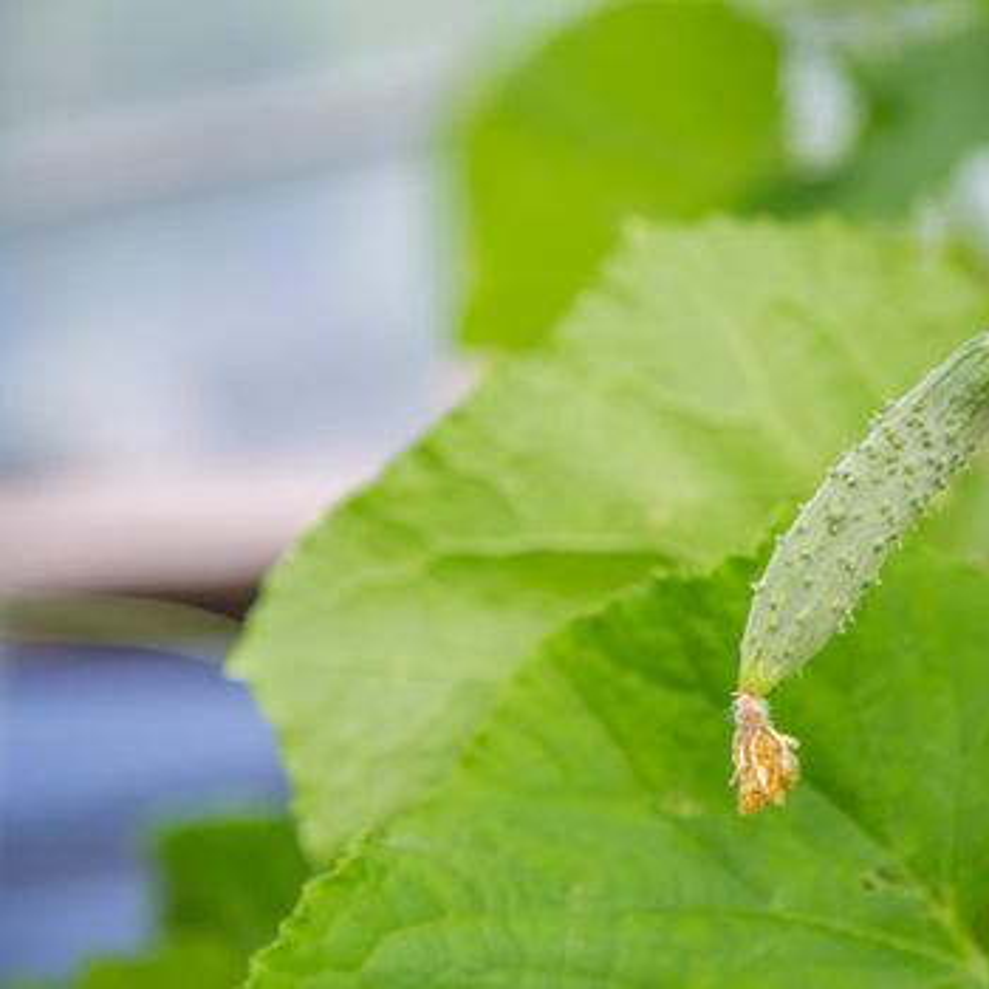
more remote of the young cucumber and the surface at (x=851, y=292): the surface at (x=851, y=292)
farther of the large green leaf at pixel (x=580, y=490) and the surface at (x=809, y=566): the large green leaf at pixel (x=580, y=490)
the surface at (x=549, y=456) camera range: 24.8 in
